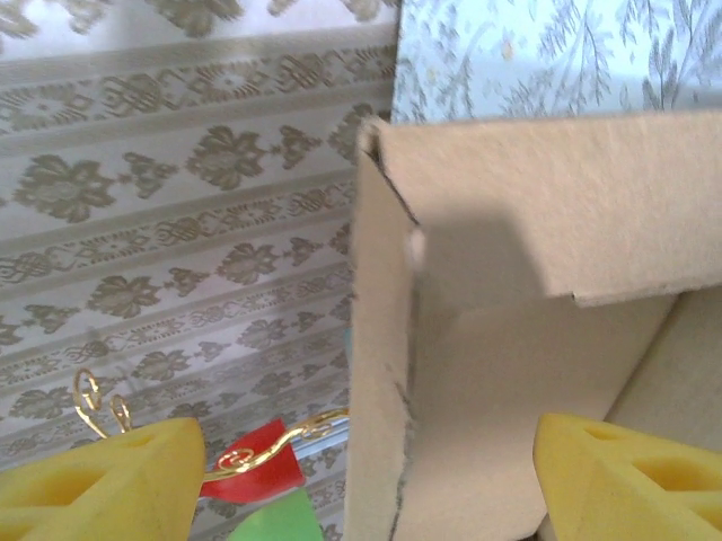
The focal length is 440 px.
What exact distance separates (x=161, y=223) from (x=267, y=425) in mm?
275

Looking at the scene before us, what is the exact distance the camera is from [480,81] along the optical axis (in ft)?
0.969

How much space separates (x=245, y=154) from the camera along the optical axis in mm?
411

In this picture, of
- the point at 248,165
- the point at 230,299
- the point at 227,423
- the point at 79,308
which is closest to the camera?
the point at 248,165

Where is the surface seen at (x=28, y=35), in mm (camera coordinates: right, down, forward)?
(-220, -154, 286)

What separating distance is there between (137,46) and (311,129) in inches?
6.20

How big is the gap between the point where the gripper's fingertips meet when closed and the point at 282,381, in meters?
0.659

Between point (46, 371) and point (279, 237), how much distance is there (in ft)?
0.998

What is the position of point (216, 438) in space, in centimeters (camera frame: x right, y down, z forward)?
(-25.9, 29.5, 76.4)

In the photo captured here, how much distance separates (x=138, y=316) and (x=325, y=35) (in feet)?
1.175

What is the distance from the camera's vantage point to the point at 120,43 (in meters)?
0.309

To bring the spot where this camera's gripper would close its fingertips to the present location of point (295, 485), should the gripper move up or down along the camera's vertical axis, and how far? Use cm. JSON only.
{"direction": "down", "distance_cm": 21.9}

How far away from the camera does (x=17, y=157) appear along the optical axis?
333 mm

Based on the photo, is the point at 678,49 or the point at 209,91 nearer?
the point at 678,49

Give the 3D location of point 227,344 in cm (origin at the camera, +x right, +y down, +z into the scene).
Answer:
(-18.6, 10.1, 59.6)

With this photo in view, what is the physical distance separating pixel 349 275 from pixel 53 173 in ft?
1.148

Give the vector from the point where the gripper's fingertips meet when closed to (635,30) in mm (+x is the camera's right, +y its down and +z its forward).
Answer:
(119, -142, 100)

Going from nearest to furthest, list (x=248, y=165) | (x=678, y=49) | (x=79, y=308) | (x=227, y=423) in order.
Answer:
(x=678, y=49) < (x=248, y=165) < (x=79, y=308) < (x=227, y=423)

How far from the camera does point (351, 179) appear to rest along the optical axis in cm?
48.2

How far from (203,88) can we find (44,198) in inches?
6.38

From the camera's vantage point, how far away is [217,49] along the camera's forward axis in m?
0.338

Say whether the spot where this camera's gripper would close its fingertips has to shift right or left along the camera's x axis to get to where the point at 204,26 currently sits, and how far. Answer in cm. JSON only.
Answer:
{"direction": "left", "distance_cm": 12.0}

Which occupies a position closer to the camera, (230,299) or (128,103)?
(128,103)

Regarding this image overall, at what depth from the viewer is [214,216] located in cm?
44.5

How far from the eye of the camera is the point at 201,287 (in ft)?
1.655

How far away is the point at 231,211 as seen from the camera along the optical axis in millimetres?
449

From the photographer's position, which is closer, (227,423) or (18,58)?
(18,58)
